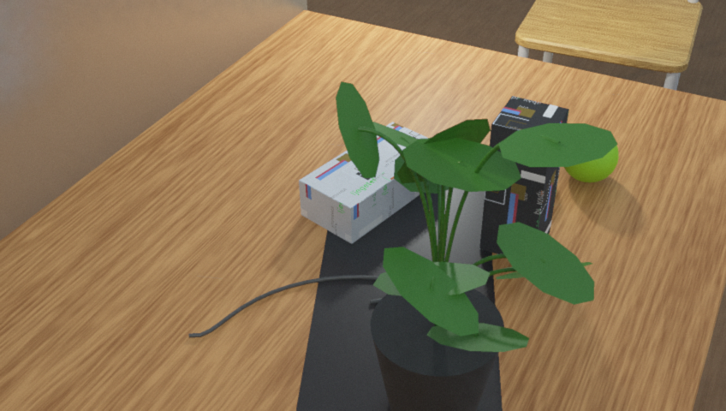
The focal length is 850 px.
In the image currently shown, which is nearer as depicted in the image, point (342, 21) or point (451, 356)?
point (451, 356)

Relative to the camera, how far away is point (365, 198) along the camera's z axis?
1127mm

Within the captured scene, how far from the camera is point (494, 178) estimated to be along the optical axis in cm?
70.6

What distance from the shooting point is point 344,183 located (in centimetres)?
115.3

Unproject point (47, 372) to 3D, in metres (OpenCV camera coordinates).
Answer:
(-0.362, 0.192, 0.973)

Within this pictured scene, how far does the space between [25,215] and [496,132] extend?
66.7 cm

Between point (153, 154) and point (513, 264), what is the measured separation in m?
0.76

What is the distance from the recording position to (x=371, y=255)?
3.702ft

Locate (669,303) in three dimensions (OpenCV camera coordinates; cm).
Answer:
(38.0, 12.1, 105.0)

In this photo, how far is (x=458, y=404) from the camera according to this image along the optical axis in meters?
0.85

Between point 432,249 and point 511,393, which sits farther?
point 511,393

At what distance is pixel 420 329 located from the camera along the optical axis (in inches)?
33.57

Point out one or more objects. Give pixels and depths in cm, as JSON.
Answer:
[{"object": "box", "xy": [353, 194], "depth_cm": 113.3}]

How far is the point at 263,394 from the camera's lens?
945 mm

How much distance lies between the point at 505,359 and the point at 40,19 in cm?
74.0

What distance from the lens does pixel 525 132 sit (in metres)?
0.64

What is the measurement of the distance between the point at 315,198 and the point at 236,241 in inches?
4.82

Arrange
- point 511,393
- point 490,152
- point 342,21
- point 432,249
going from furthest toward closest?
1. point 342,21
2. point 511,393
3. point 432,249
4. point 490,152
